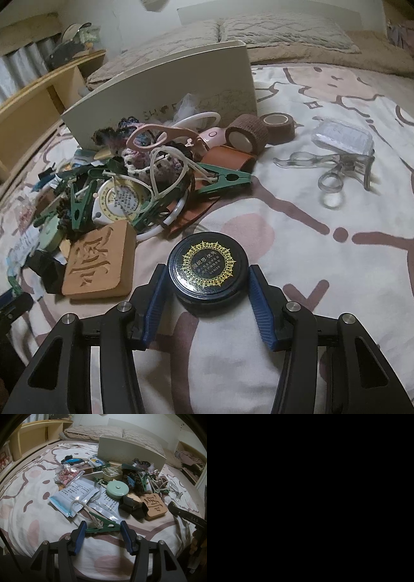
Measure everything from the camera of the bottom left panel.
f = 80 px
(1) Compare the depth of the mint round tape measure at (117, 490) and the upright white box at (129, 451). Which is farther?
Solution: The upright white box is deeper.
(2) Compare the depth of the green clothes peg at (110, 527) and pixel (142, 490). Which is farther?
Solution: Pixel (142, 490) is deeper.
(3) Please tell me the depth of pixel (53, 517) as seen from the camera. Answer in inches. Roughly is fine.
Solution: The depth is 4 inches.
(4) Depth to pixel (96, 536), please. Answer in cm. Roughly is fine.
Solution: Somewhere near 11 centimeters.
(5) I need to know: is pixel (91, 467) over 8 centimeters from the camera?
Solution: yes
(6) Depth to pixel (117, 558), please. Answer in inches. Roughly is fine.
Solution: The camera is 4 inches from pixel (117, 558).
